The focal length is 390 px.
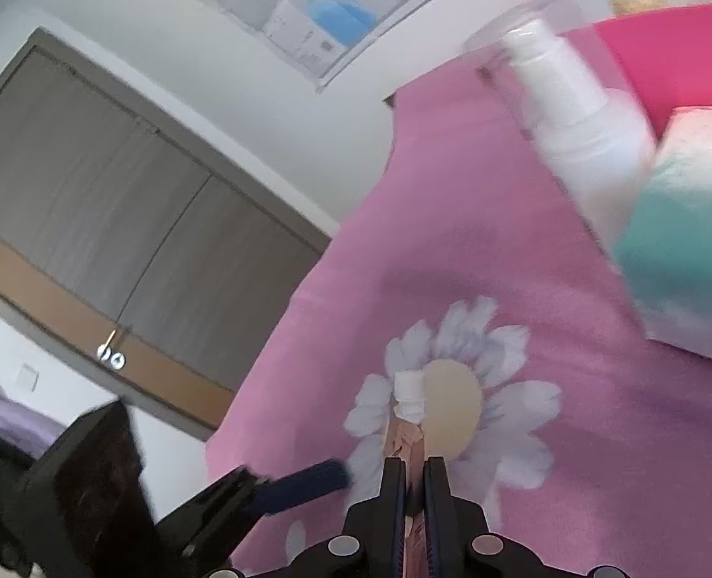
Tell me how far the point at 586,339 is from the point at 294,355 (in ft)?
0.896

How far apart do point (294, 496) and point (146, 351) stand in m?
1.289

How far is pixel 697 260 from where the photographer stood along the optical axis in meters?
0.072

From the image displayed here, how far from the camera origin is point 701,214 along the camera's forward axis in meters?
0.074

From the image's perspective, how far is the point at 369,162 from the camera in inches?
33.51

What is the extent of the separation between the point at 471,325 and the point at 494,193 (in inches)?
4.60

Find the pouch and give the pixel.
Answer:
(407, 437)

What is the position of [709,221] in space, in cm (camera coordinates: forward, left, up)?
(7.1, -9.0, 2.4)

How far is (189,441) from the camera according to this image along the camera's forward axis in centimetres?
133.0

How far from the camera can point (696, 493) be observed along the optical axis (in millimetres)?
72

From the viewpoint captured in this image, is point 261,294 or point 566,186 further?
point 261,294

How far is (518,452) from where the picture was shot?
0.136 m

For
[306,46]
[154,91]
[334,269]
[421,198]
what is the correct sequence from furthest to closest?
[154,91], [306,46], [334,269], [421,198]

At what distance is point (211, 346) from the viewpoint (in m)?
1.343

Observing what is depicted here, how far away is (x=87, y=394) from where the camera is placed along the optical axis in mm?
1161

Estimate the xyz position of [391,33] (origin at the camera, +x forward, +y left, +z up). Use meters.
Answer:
(0.442, -0.030, 0.346)

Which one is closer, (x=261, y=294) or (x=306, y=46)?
(x=306, y=46)

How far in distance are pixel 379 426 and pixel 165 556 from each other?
0.448ft
